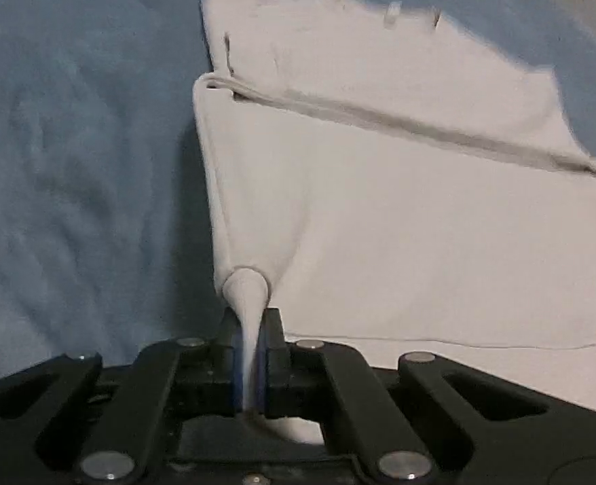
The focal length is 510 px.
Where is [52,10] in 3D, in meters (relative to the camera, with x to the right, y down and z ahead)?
(-0.267, -0.252, 0.466)

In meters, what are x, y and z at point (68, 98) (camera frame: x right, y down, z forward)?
(-0.197, -0.122, 0.391)

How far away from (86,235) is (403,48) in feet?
1.437

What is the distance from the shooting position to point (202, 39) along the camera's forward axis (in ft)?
1.653

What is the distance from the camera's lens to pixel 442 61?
57.9 cm

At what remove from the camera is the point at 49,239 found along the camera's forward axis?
311 mm

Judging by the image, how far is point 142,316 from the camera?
11.93 inches

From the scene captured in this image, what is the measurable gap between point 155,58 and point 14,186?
209mm

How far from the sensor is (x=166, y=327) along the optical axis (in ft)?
0.995

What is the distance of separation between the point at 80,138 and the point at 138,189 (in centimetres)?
7.1

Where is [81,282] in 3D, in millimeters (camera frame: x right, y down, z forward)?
(-138, 27, 303)

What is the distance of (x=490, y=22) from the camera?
75.4 centimetres

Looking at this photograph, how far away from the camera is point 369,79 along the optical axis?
1.657 ft

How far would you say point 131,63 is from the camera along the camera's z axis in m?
0.447

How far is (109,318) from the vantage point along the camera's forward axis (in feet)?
0.969
